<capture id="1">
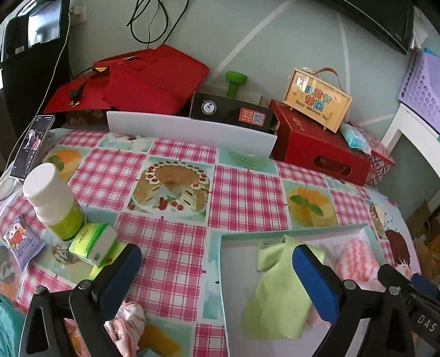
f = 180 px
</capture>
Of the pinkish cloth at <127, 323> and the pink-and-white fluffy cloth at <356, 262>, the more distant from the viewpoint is the pink-and-white fluffy cloth.
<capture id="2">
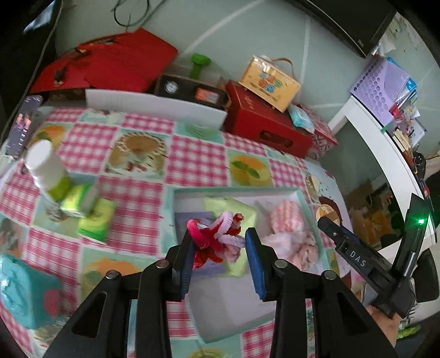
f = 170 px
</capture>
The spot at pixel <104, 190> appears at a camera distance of 23 centimeters.
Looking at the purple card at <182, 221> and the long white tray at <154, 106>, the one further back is the long white tray.
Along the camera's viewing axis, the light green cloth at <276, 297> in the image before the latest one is 16 centimeters out.
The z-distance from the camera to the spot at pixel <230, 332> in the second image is 18 centimeters.
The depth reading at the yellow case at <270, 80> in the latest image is 48 centimeters.
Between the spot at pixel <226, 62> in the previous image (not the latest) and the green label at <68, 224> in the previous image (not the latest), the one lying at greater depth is the spot at pixel <226, 62> in the previous image (not the latest).
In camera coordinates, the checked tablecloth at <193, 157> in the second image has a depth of 33 centimeters.
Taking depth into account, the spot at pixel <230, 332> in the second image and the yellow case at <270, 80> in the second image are 68 centimeters apart.
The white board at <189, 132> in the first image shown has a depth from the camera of 39 centimeters.
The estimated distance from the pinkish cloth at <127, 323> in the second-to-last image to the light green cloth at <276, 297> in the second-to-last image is 16 centimeters.
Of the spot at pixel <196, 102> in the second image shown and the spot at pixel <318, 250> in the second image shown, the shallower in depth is the spot at pixel <318, 250> in the second image shown.
